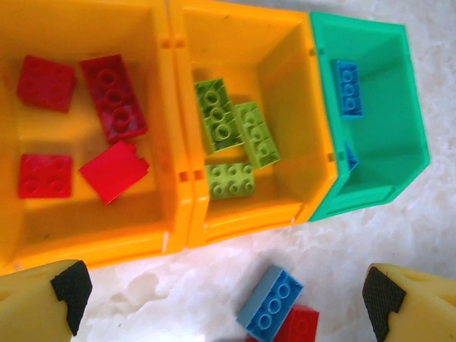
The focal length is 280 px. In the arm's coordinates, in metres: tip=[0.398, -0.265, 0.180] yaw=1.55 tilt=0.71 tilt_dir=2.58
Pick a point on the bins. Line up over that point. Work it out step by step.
Bins: pixel (178, 206)
Spot straight below the gripper: (157, 241)
Error right in the image ~ 0.006 m
Error up in the image ~ 0.025 m
Image right, in the arm's axes = (cos(yaw), sin(yaw)) = (cos(1.55), sin(1.55)) = (0.021, 1.000)
Image up, in the arm's axes = (-sin(yaw), cos(yaw)) = (-1.000, 0.021)
Move = error right * image right + error up * image up = 0.006 * (0.021, 1.000) + 0.025 * (-1.000, 0.021) = (-0.025, 0.007) m
Goal = tip + move = (0.398, -0.265) + (-0.025, 0.007) = (0.373, -0.258) m
Length of the move = sqrt((-0.025)**2 + 0.007**2) = 0.026 m
Already lined up (within 0.02 m)? 0.026 >= 0.02, so no
